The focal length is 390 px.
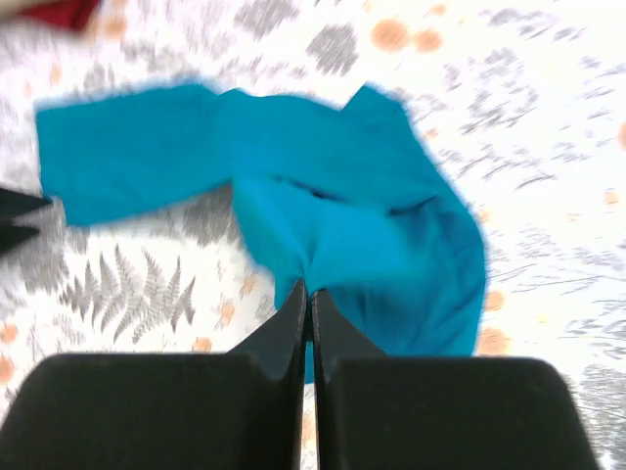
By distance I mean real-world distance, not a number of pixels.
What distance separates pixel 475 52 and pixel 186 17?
1.057 feet

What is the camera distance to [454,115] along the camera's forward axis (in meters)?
0.384

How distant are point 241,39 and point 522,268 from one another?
1.241ft

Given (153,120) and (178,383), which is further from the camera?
(153,120)

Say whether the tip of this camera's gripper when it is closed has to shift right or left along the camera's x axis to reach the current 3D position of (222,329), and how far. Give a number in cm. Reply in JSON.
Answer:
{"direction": "left", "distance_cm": 9.0}

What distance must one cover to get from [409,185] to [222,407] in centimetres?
35.4

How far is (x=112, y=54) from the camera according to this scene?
1.452ft

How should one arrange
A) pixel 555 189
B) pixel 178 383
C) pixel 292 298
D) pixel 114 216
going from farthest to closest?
1. pixel 114 216
2. pixel 555 189
3. pixel 292 298
4. pixel 178 383

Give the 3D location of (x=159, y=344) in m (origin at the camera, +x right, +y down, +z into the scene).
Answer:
(-0.157, 0.107, 0.391)

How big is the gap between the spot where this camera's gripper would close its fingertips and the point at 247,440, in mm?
110

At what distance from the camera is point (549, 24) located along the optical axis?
38.4 cm

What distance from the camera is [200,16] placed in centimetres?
43.5

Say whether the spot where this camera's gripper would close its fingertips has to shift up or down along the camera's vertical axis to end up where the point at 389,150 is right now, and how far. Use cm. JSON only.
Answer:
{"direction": "up", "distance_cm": 10.6}

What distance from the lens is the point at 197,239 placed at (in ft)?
1.313

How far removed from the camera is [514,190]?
368mm

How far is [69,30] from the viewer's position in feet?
1.478

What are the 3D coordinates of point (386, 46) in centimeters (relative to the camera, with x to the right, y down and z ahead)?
(7.7, -20.3, 40.2)

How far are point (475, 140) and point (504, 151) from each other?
0.095ft

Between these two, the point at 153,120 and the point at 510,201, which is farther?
the point at 153,120

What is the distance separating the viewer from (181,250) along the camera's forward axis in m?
0.401

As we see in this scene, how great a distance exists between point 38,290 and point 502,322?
18.87 inches

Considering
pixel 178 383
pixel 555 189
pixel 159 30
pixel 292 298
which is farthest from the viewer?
pixel 159 30

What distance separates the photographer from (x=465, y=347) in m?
0.342

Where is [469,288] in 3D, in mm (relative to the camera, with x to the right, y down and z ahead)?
(141, 44, 347)

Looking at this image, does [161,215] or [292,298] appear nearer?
[292,298]

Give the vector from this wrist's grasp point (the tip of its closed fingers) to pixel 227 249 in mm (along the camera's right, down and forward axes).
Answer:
(-87, -9, 246)

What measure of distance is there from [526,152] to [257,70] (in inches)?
11.39
